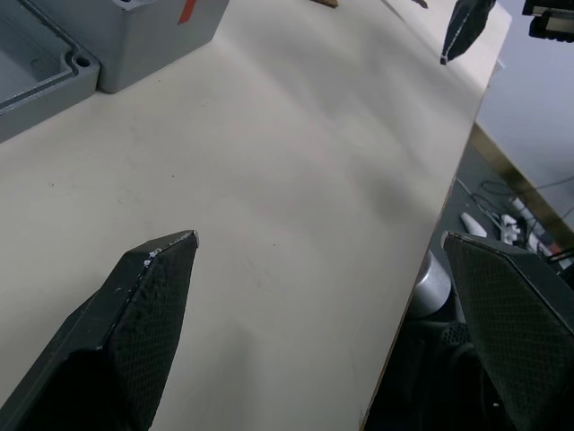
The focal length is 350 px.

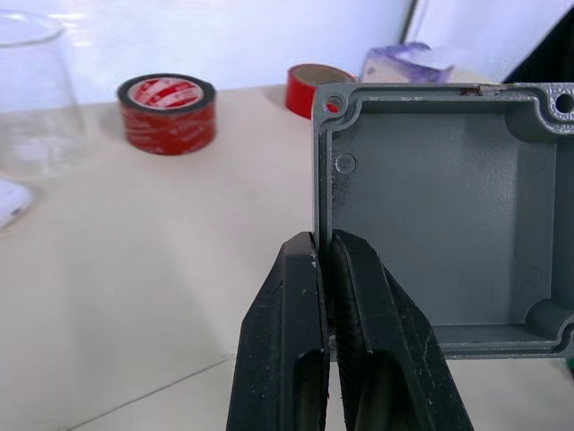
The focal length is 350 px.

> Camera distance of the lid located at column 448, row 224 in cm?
10.6
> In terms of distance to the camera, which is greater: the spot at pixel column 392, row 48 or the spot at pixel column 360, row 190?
spot at pixel column 392, row 48
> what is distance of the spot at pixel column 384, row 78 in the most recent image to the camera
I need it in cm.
56.0
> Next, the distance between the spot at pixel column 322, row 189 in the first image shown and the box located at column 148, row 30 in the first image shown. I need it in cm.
10.6
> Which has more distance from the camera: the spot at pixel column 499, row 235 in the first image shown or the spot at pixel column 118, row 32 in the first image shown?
spot at pixel column 499, row 235 in the first image shown
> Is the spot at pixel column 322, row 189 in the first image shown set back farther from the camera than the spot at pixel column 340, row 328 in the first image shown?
Yep
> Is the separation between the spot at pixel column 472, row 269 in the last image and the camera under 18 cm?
Yep
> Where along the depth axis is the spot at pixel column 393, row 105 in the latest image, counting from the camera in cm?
9.4
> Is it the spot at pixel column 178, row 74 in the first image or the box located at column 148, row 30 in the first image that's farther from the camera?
spot at pixel column 178, row 74 in the first image
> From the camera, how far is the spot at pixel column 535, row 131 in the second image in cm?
9.7
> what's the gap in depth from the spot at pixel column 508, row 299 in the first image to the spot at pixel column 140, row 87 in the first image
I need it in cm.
8.2
